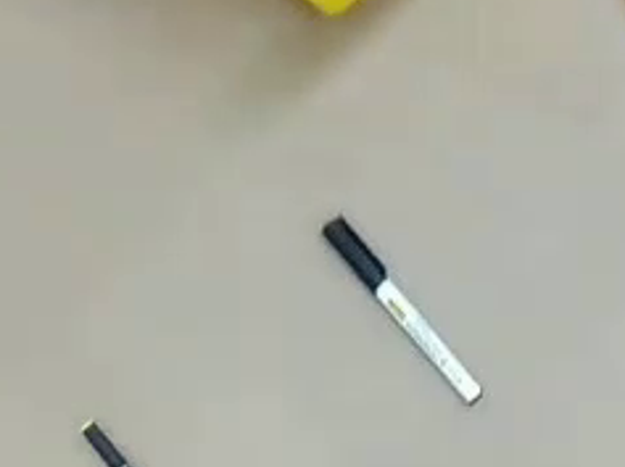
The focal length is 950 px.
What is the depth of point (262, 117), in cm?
60.1
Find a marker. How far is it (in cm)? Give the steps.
Pixel: (336, 230)
Opposite edges: (332, 223), (475, 399)
Span in the image = sqrt((475 - 332)^2 + (399 - 223)^2) = 227 px
True span: about 13.6 cm
Depth = focal length * true span / span in the image = 950 * 13.6 / 227 = 56.9 cm
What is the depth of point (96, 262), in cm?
57.7
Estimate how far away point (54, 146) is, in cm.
59.8
